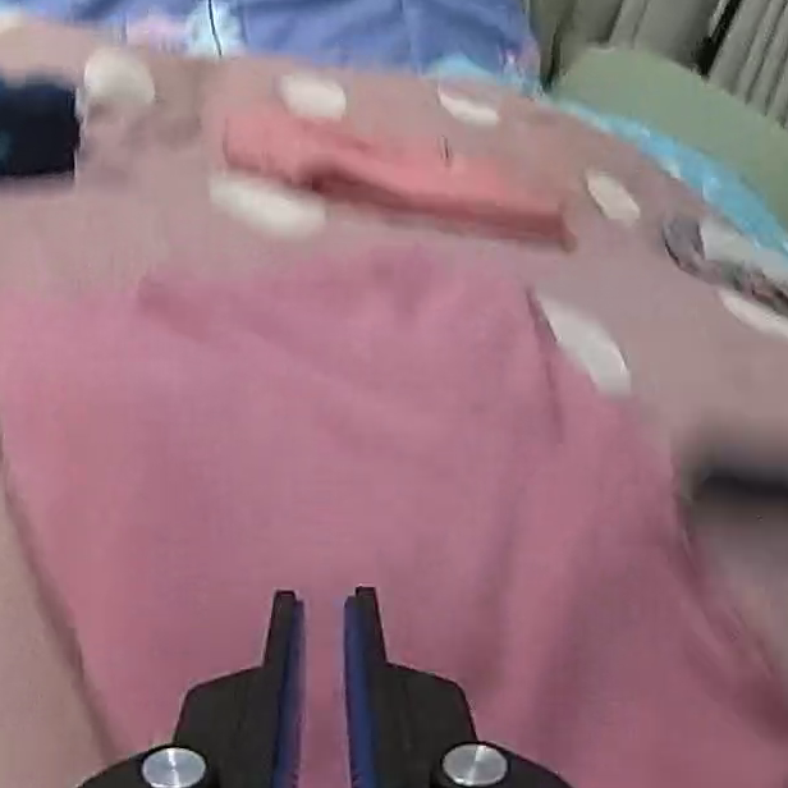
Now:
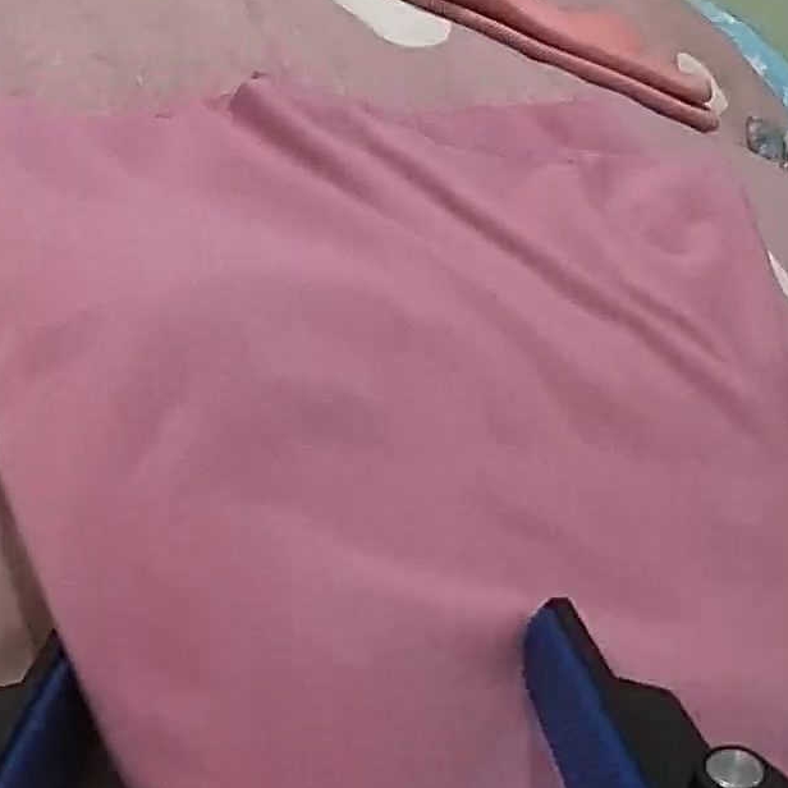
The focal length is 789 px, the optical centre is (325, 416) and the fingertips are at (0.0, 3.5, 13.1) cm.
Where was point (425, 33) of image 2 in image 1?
[299, 223]
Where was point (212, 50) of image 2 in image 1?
[132, 262]
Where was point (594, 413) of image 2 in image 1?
[411, 475]
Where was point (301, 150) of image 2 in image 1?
[186, 321]
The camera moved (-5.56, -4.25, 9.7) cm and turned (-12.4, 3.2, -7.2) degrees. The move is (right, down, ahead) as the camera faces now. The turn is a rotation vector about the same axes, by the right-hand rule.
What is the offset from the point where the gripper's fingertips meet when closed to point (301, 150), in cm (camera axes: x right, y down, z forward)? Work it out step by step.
Same point in image 1: (186, 321)
Lens distortion: small
With the camera's turn undone = (186, 321) rotated by (12.4, -3.2, 7.2) degrees = (156, 117)
Shift in x = 156 - 301 = -145 px
Pixels from centre = 156 - 325 = -169 px
Depth = (focal length * move right - pixels from centre * move ahead) / shift = (789 * (-5.56) - (-169) * 9.7) / (-145) = (-4386.84 - (-1639.3)) / (-145) = -2747.54 / (-145) = 18.9 cm
Right of the camera ~ -0.6 cm
Down from the camera ~ -6.7 cm
Offset = (right, down, depth) - fingertips = (-0.6, -6.7, 18.9) - (0.0, 3.5, 13.1) = (-0.6, -10.2, 5.8) cm
Would closing now pinch that exact spot? no
